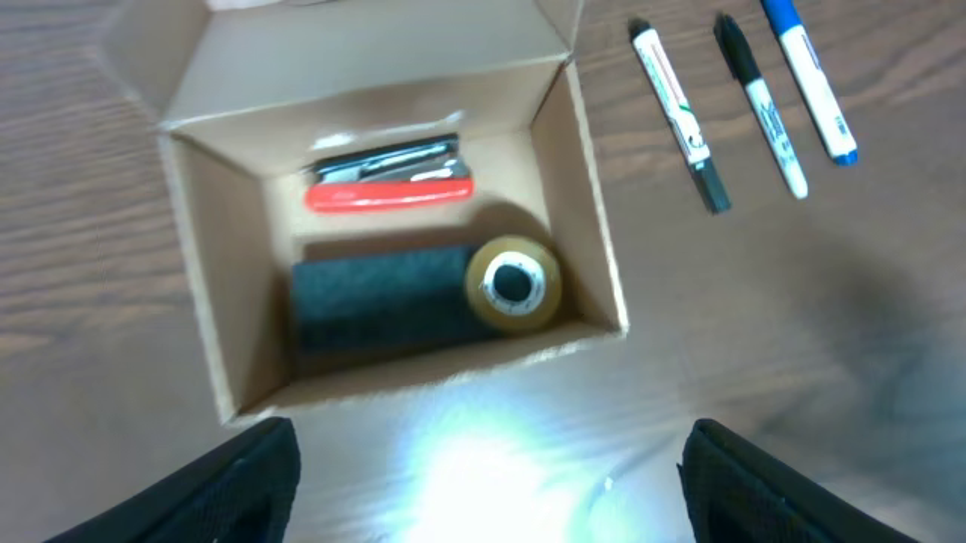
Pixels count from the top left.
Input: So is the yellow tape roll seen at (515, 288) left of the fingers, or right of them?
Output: Right
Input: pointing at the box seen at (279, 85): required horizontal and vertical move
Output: 9.8 centimetres left, then 5.0 centimetres up
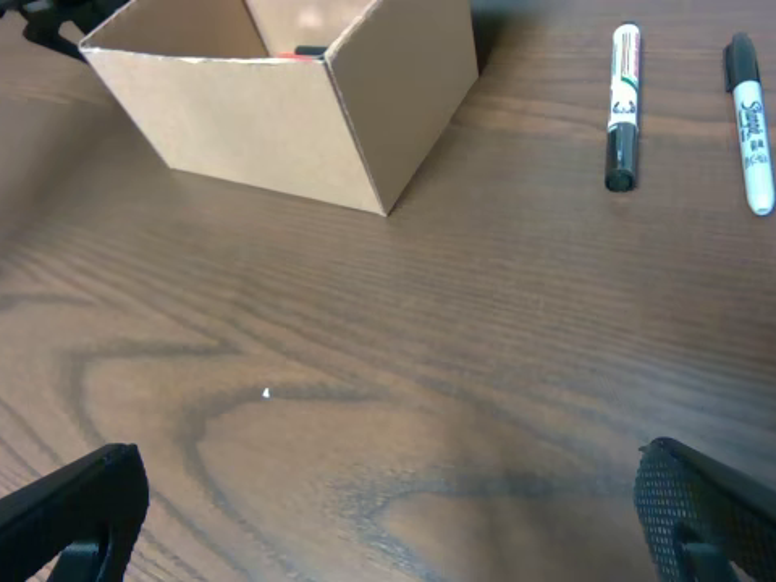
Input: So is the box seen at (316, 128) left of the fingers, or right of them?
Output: Left
